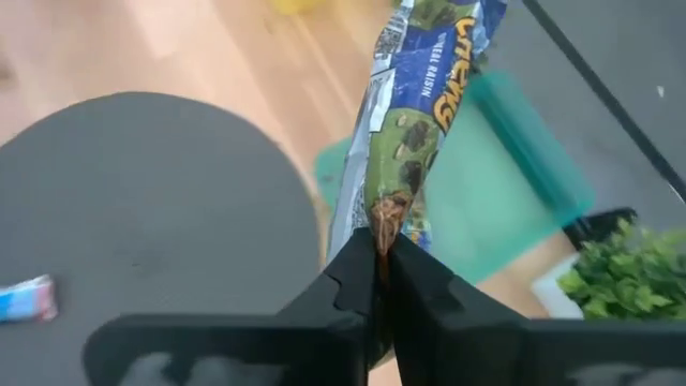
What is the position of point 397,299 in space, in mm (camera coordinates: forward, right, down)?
(84, 13, 26)

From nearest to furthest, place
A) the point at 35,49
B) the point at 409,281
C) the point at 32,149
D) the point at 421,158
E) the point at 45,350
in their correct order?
the point at 409,281 → the point at 421,158 → the point at 45,350 → the point at 32,149 → the point at 35,49

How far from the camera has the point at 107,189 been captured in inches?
14.34

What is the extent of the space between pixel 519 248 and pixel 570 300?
0.067 metres

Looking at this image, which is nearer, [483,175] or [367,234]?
[367,234]

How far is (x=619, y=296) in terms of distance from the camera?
295 mm

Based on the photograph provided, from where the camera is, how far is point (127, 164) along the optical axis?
14.72 inches

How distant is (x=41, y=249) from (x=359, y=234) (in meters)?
0.387

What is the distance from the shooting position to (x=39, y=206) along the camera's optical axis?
34.9 centimetres

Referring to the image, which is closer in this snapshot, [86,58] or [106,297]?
[106,297]

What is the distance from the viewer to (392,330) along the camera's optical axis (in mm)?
89

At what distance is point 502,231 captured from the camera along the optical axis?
1.367 ft

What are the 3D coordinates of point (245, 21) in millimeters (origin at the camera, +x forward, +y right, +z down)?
(445, -123, -219)

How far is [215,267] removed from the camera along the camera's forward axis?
1.180ft

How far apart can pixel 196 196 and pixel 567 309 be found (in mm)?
410

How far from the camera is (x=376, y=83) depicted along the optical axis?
104 millimetres

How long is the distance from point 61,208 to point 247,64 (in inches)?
10.04

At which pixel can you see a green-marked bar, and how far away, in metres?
(413, 128), 0.098 metres
